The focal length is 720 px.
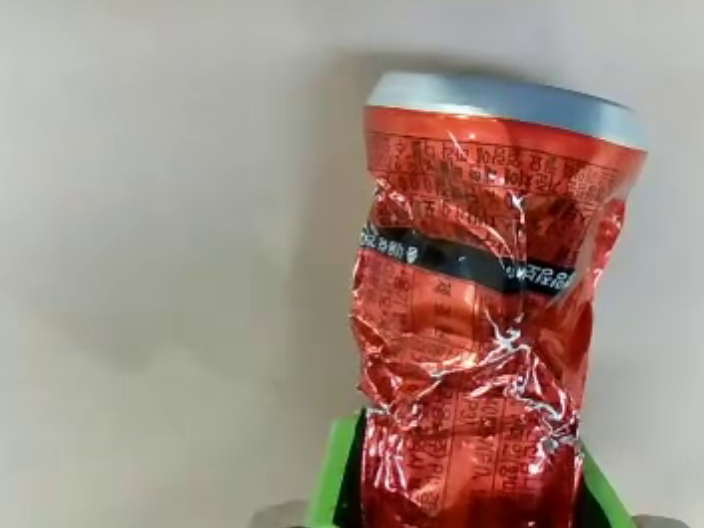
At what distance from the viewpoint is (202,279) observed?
0.511 feet

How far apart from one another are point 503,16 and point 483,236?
2.29 inches

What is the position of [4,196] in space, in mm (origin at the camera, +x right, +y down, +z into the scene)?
(-77, -15, 147)

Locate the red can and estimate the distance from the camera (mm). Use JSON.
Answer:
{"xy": [479, 281], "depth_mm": 120}

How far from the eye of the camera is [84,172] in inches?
5.82

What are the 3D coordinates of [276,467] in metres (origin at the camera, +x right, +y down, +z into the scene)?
(-0.018, 0.048, 0.167)

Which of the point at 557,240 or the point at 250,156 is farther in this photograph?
the point at 250,156

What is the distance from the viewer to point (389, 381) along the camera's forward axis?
0.127 meters

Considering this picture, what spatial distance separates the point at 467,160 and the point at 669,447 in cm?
11.0

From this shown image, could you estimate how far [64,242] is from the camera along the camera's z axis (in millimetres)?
151

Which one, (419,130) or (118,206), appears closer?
(419,130)

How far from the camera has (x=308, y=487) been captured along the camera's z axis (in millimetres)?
169

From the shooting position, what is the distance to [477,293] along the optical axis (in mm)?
120

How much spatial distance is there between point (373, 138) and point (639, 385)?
0.096 meters

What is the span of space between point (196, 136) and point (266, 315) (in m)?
0.042

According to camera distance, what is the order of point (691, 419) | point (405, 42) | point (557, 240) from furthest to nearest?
1. point (691, 419)
2. point (405, 42)
3. point (557, 240)

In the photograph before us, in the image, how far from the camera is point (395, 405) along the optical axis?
0.126 metres

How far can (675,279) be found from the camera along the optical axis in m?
0.166
